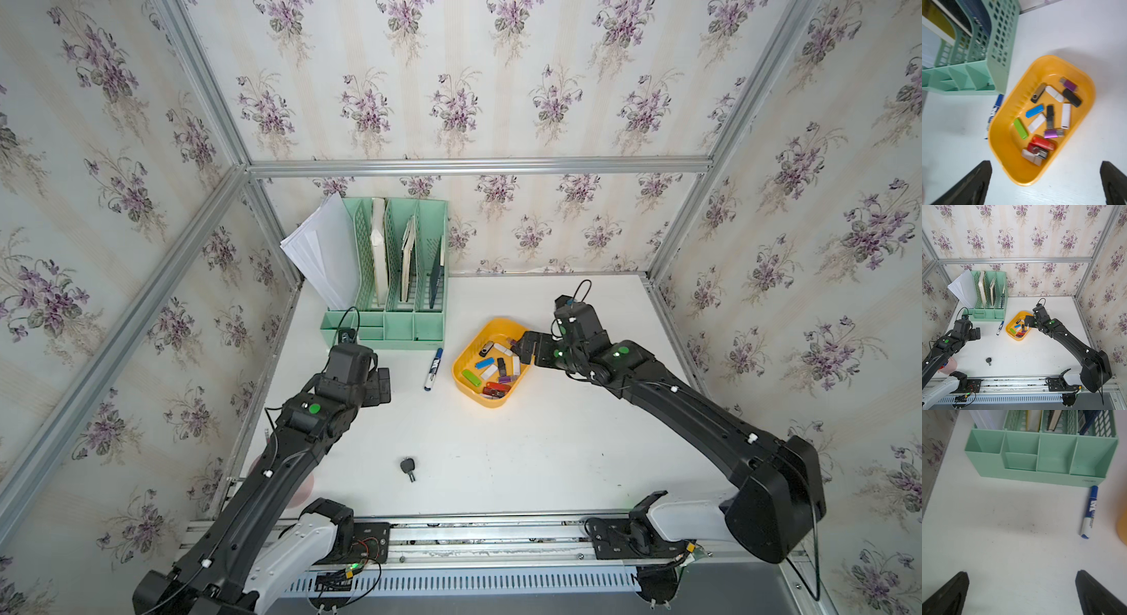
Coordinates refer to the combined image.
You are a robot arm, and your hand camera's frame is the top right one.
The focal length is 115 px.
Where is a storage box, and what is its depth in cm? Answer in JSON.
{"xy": [1002, 138], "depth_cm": 30.1}
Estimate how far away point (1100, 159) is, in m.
0.234
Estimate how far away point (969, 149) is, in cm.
36.3
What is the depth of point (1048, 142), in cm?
27.4
